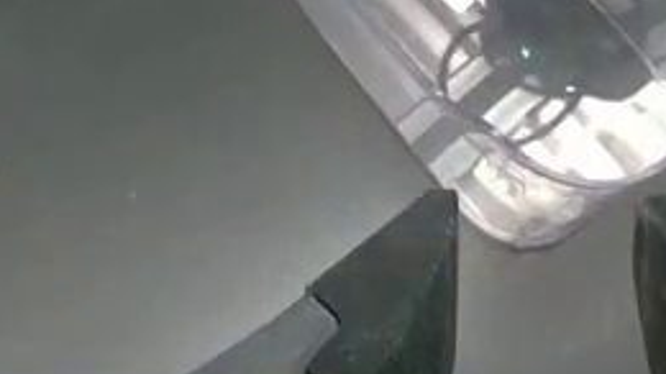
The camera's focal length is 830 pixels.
How far apart, point to point, are the surface at 3,180 and the surface at 219,311? (Unit: cm)
Answer:
9.5 cm
Estimate how far the surface at 119,124 lies from the surface at 362,39 in the physical scene. (Unit: cm)
Answer:
10.0 cm
What's the distance from my viewpoint to the surface at 24,65? (Unit: cm)
Answer:
34.6 cm
I want to know how far the surface at 119,124 is from the camera. (Unit: cm)
Answer:
33.6 cm
What's the distance to the surface at 3,180 from the camera position? (Unit: cm)
Answer:
33.0 cm
